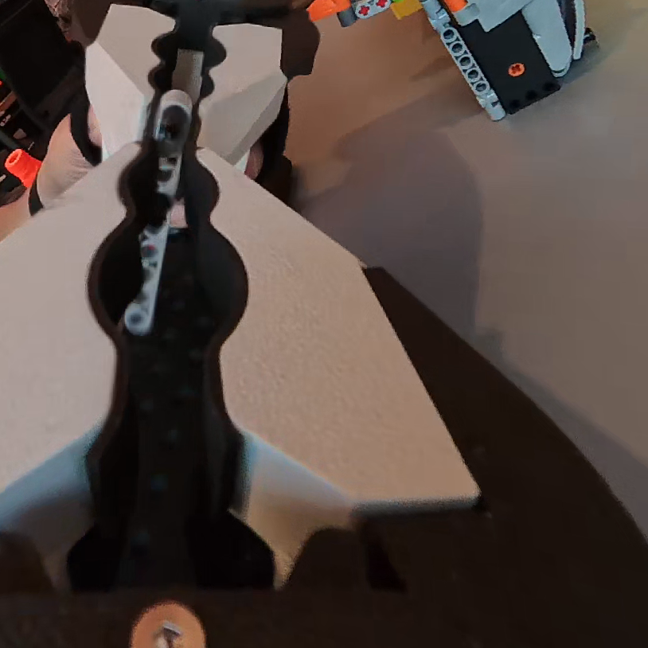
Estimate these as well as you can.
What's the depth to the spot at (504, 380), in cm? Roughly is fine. 9 cm
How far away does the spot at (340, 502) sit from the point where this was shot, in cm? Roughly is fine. 7 cm
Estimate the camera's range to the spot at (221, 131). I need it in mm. 165 mm
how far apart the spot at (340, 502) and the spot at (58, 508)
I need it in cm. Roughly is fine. 3 cm
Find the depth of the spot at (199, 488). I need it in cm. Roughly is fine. 25 cm
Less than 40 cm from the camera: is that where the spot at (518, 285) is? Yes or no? yes
